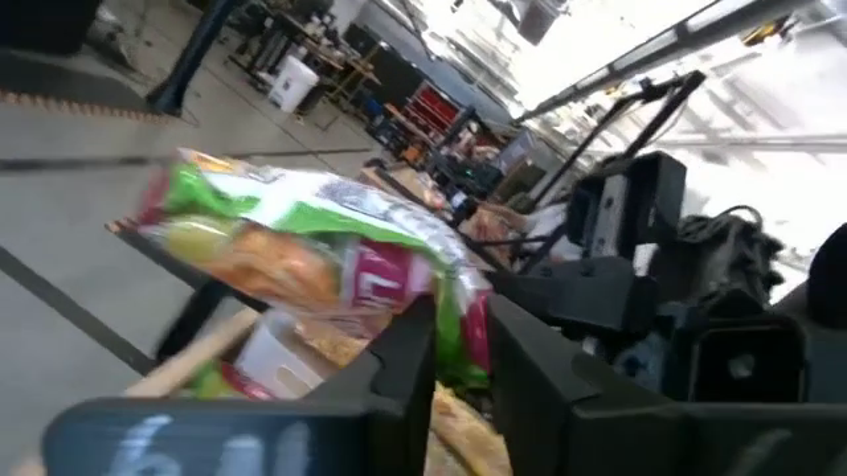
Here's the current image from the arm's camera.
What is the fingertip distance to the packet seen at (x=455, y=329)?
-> 0.5 centimetres
